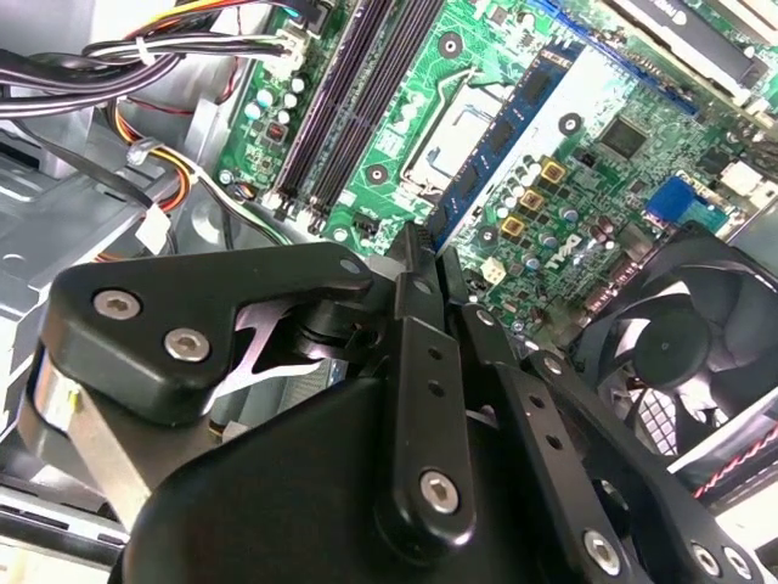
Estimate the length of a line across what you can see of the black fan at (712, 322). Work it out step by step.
Actual span ≈ 6.3 cm
Opposite edges: (651, 389), (762, 270)
Span in the image = √((762 - 651)² + (389 - 270)²) = 163 px
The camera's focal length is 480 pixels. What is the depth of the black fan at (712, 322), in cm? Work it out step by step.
Distance = focal length · actual span / span in the image = 480 · 6.3 / 163 = 18.6 cm
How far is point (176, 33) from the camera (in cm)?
18.7
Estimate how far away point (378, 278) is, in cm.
12.6
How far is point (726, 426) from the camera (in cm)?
16.6
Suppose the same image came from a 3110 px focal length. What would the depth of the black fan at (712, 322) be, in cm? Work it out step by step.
Distance = focal length · actual span / span in the image = 3110 · 6.3 / 163 = 120.2 cm
